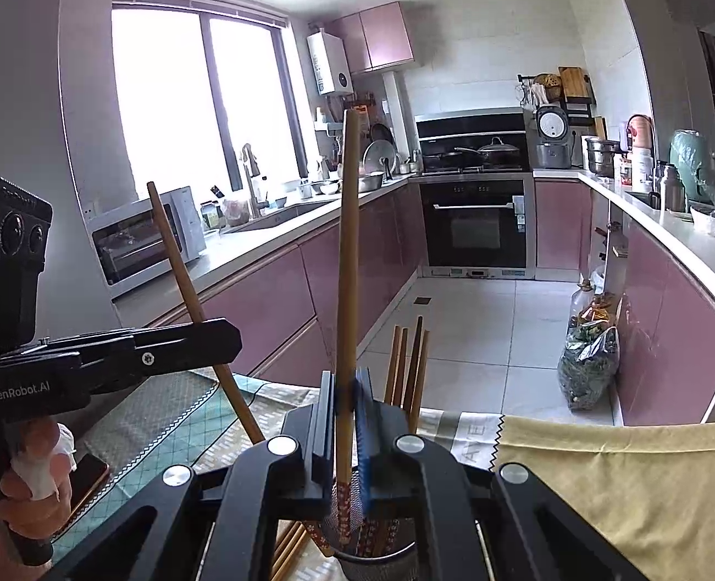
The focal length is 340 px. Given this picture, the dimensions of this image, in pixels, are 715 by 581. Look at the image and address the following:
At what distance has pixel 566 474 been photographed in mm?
265

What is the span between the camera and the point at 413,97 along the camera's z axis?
257.2 centimetres

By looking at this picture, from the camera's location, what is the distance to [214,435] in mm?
415

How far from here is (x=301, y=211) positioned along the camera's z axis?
6.031 feet

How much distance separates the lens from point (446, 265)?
8.335 feet

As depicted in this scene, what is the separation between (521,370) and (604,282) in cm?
65.6

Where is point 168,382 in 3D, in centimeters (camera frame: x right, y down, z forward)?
(-35.1, 17.2, 54.3)

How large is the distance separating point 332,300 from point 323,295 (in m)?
0.075

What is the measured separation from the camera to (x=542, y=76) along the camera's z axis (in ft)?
6.453

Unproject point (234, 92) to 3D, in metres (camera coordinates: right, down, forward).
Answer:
(-0.763, -1.265, 1.774)

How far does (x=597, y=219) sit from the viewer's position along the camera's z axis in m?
1.569

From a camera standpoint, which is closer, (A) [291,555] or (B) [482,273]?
(A) [291,555]

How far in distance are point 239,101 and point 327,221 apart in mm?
1169

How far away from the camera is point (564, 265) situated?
6.938 ft

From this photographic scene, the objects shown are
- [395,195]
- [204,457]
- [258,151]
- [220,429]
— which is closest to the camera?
[204,457]

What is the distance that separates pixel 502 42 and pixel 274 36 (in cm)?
180.9

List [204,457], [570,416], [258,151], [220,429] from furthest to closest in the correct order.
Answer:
[258,151]
[570,416]
[220,429]
[204,457]

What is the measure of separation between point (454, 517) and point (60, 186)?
2.406ft

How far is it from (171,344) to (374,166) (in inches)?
92.31

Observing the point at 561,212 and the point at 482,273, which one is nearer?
the point at 561,212

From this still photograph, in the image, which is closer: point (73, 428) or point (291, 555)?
point (291, 555)

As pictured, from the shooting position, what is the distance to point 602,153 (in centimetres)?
145.4

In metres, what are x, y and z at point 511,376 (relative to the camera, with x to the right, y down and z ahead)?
(0.732, 0.399, 1.445)
